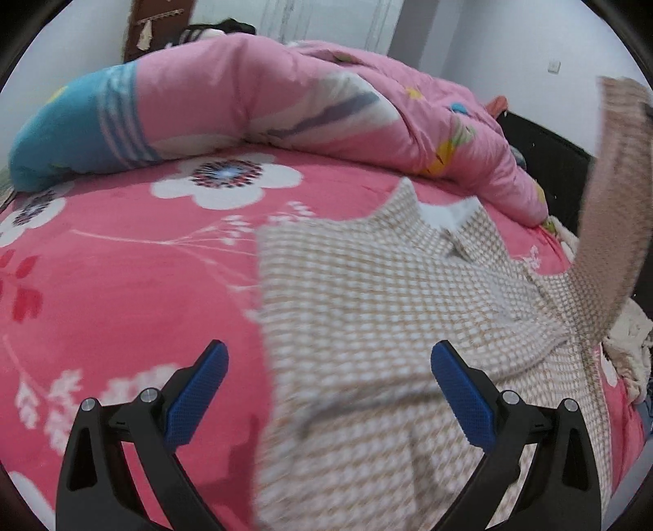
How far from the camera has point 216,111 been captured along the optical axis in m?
0.35

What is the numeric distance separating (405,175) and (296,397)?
0.55 metres

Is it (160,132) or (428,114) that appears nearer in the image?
(160,132)

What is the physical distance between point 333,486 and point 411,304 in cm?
15.7

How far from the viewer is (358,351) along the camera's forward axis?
0.530ft

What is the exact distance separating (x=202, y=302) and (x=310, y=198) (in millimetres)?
235

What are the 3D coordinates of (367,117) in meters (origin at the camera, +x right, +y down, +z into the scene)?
(0.083, -0.321, 0.434)

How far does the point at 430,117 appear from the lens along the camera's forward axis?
1.504 ft

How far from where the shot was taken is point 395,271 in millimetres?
235

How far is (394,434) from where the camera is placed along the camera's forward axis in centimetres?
13.5

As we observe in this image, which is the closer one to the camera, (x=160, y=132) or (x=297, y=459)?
(x=297, y=459)

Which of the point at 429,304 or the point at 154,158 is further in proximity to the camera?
the point at 154,158

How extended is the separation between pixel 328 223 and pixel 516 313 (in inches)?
10.61

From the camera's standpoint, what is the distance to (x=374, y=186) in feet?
1.46

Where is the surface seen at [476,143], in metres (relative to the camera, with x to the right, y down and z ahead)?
(0.380, -0.333, 0.491)

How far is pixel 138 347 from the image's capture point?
144 mm

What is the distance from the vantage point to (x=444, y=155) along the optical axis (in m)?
0.51

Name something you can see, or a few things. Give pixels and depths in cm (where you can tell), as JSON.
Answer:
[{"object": "pink flowered sheet", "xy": [123, 266], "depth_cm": 19.2}, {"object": "dark headboard", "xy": [543, 172]}, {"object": "tan-and-white houndstooth jacket", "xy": [392, 294], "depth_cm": 21.4}]
